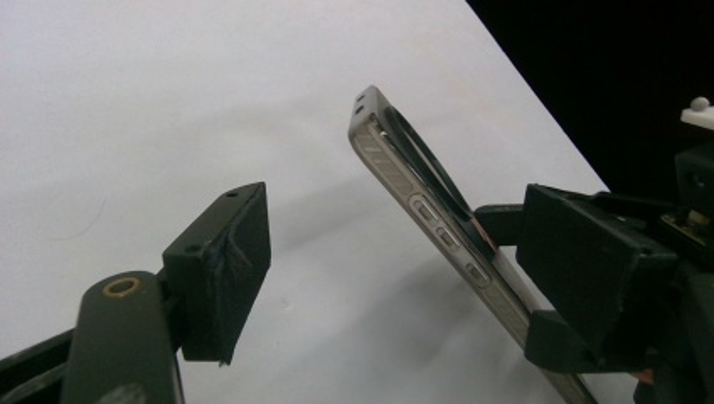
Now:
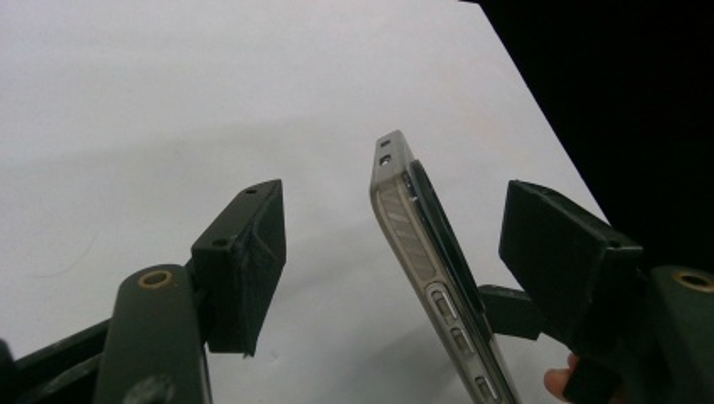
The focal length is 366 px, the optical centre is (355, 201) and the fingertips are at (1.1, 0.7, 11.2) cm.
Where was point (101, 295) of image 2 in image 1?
[117, 253]
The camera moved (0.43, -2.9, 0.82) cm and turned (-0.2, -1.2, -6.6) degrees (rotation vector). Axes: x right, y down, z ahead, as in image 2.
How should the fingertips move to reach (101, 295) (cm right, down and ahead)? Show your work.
Match in image 1: (117, 253)
Lens distortion: small
Without the rotation = (117, 253) rotated by (0.2, 1.2, 6.6) degrees = (124, 224)
Disparity in y = 224 − 295 = -71 px
Pixels from centre = 224 − 201 = 23 px
Depth = (focal length × move down − pixels from centre × move ahead) ÷ disparity = (366 × (-2.9) − 23 × 0.82) ÷ (-71) = (-1061.4 − 18.86) ÷ (-71) = -1080.26 ÷ (-71) = 15.2 cm
Right of the camera = (x − centre x) × depth ÷ focal length = (101 − 355) × 15.2 ÷ 366 = -10.5 cm
Down from the camera = (y − centre y) × depth ÷ focal length = (295 − 201) × 15.2 ÷ 366 = 3.9 cm
From the fingertips = (right, down, depth) − fingertips = (-10.5, 3.9, 15.2) − (1.1, 0.7, 11.2) = (-11.6, 3.2, 4.0) cm
Between the fingers? no
